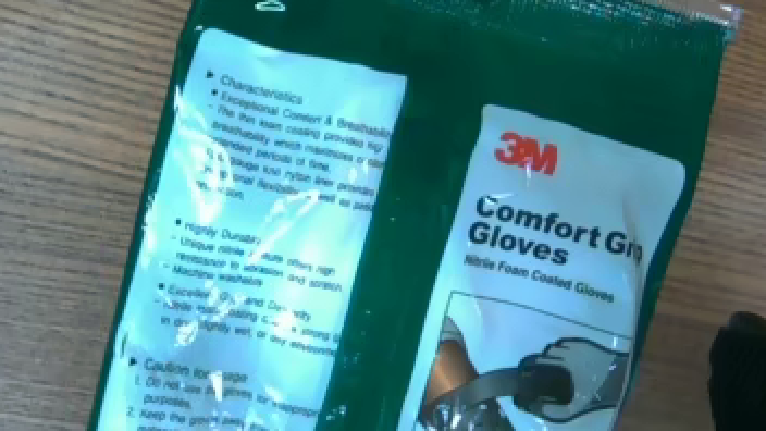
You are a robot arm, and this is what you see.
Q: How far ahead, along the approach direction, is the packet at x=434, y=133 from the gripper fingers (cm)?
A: 8.1 cm
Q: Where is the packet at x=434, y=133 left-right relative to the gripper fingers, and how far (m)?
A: Right 0.022 m
